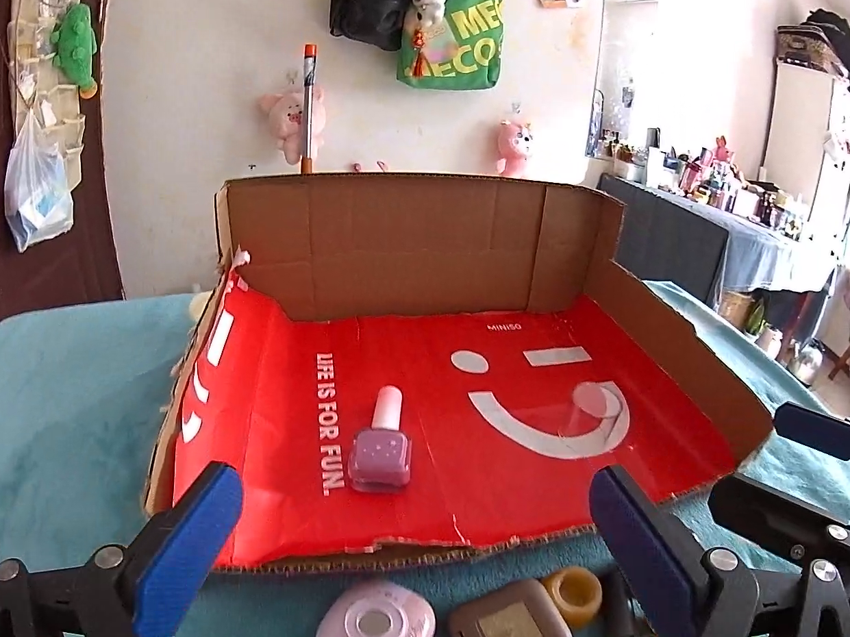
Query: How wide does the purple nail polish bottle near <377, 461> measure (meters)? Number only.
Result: 0.031
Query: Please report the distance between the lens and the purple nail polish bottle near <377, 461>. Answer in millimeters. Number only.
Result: 231
